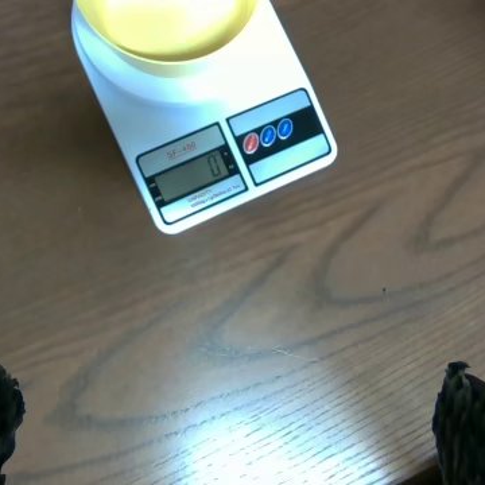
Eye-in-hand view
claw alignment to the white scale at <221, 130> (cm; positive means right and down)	-0.8, -0.4
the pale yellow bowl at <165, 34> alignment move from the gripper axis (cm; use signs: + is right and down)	-4.8, -6.9
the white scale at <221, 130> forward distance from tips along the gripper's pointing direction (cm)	25.9
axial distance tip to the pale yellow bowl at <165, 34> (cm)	27.1
